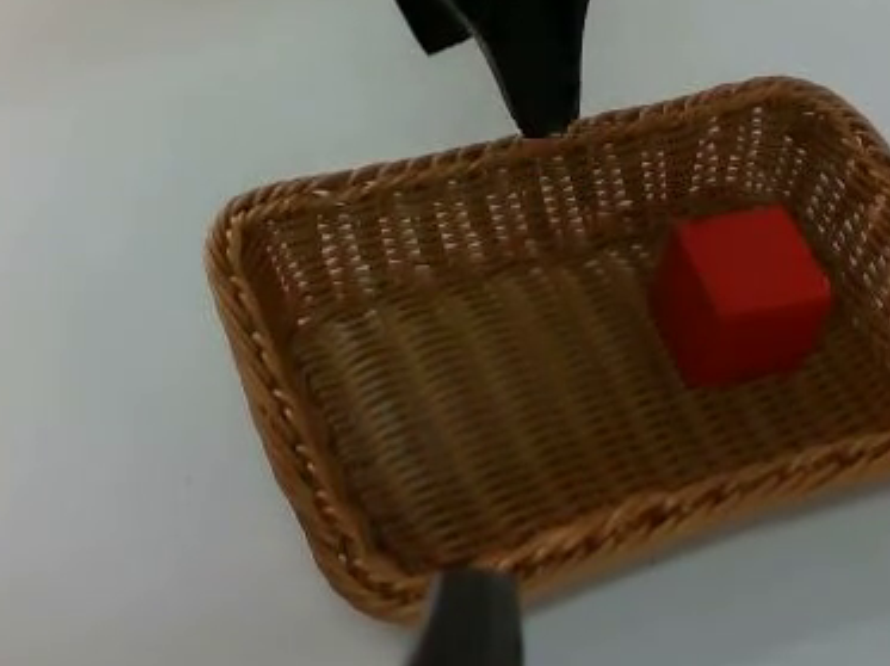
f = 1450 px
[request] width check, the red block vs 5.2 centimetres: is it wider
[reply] yes
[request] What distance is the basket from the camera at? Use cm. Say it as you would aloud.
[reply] fifty-nine centimetres
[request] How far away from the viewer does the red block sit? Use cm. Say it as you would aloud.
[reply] fifty-seven centimetres
